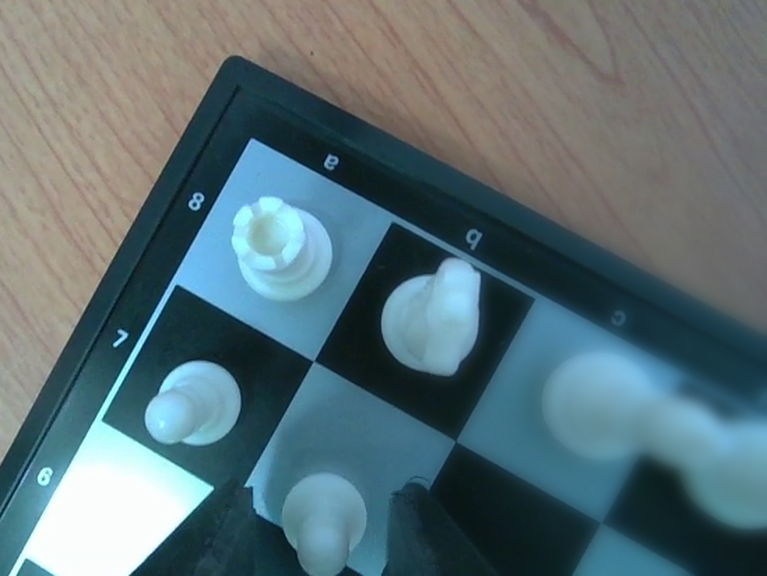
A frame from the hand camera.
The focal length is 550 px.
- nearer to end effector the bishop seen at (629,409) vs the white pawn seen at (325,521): The white pawn.
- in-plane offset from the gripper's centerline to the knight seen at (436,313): 1.6 cm right, 3.8 cm up.
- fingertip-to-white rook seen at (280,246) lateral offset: 0.7 cm left.
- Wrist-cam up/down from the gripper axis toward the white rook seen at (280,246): Up.
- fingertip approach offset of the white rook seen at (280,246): 0.7 cm.
